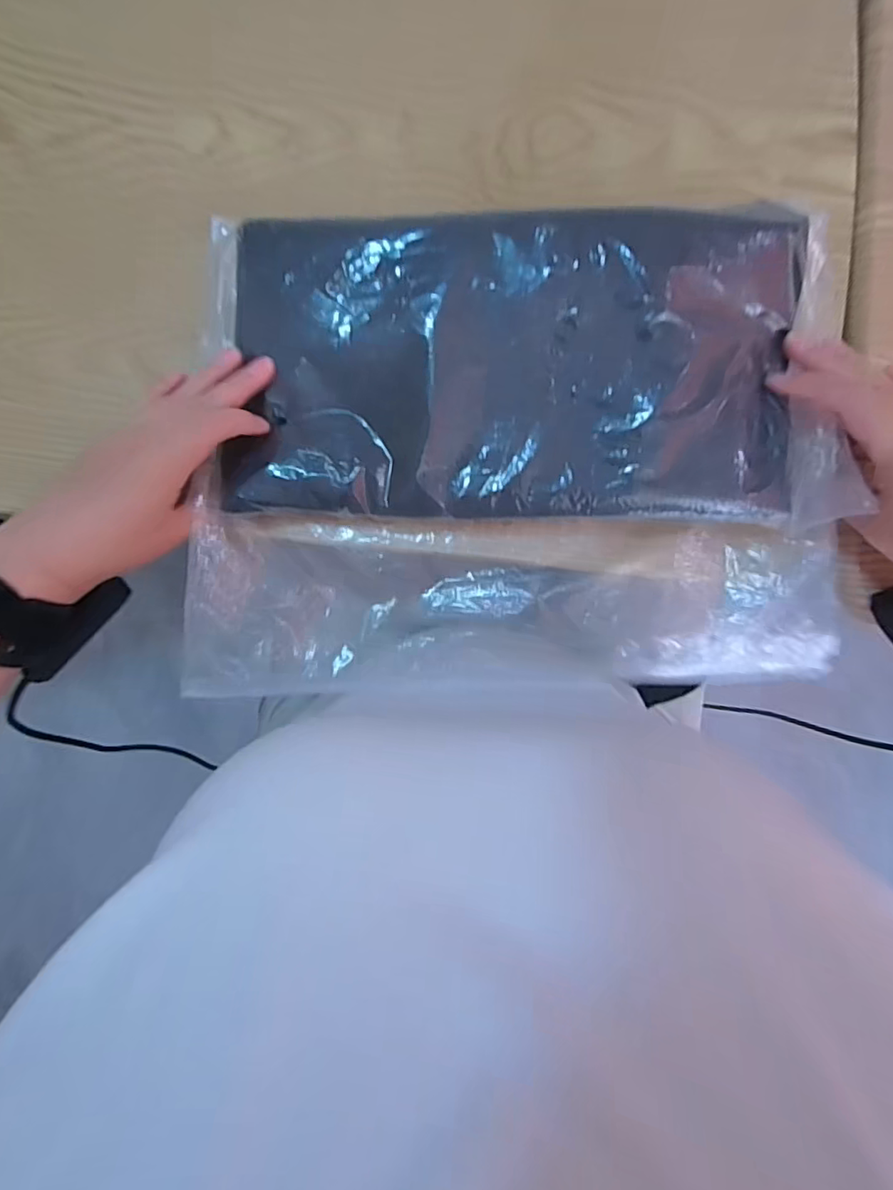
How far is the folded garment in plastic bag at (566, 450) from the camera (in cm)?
32.9
